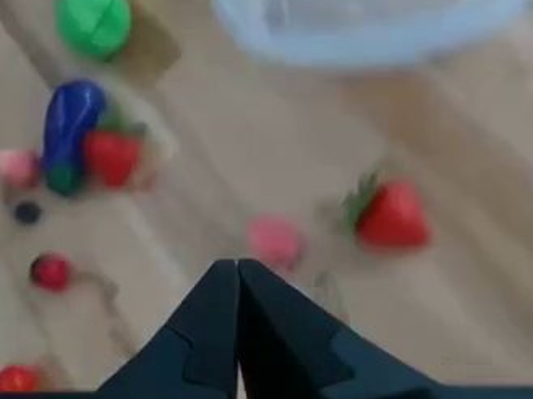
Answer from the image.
Q1. How far away along the pointing direction is the small red strawberry at pixel (49, 268) from the gripper fingertips? Reply in plain English.
A1. The small red strawberry at pixel (49, 268): 18.2cm.

Q2. teleop check: sideways distance from claw to the small red strawberry at pixel (49, 268)? Reply in plain English.
A2. Looks like 9.5cm left.

Q3. Robot self-check: advance 5cm in gripper direction; still short of the red toy strawberry at pixel (384, 208)?
A3. yes

Q4. How much left-right adjustment before the fingers are lined up with the red toy strawberry at pixel (384, 208)? Reply in plain English.
A4. Close to 7.6cm right.

